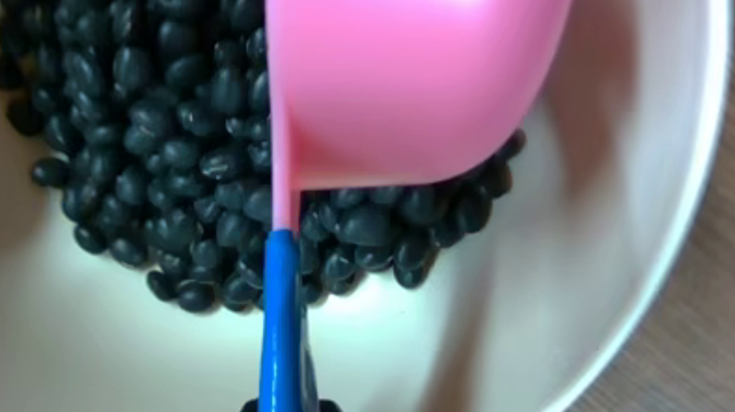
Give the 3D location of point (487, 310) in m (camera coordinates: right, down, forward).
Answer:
(0.025, 0.022, 0.131)

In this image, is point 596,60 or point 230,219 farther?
point 230,219

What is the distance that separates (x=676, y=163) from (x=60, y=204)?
144mm

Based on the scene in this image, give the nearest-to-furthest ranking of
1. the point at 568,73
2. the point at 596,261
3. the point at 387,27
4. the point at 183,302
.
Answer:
1. the point at 387,27
2. the point at 596,261
3. the point at 568,73
4. the point at 183,302

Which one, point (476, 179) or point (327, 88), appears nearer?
point (327, 88)

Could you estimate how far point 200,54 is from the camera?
0.455ft

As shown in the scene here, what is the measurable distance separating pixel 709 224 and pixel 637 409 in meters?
0.063

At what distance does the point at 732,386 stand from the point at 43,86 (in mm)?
224

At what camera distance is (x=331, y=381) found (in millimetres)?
143

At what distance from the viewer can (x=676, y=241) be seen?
95 mm

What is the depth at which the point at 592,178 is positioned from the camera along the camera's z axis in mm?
117

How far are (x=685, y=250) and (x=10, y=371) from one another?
19.3 cm

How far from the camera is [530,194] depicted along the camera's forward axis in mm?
137

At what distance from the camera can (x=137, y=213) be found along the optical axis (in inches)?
6.05

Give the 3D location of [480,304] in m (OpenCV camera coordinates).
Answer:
(0.024, 0.021, 0.135)

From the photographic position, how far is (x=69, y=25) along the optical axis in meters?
0.142

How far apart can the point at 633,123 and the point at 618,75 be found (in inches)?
0.40

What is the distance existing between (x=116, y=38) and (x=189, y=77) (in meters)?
0.020

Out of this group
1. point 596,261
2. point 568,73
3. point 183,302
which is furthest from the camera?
point 183,302

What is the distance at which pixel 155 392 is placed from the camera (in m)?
0.137

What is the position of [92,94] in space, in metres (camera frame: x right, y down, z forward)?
(-0.067, -0.027, 0.141)

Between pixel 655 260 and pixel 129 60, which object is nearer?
pixel 655 260

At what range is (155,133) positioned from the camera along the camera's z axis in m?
0.140
